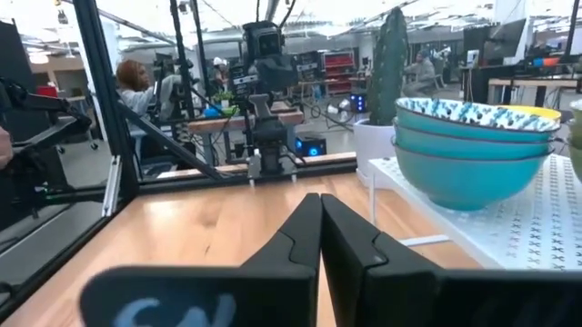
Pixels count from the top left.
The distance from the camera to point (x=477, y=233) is 22.7 cm.
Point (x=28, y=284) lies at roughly 44.0 cm from the camera.
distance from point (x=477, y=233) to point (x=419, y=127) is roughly 9.4 cm
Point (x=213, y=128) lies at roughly 200.7 cm from the camera.
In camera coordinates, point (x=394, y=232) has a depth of 53.0 cm.
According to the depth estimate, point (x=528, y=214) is 24.5 cm from the camera.
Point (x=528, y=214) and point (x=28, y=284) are 63.7 cm apart.
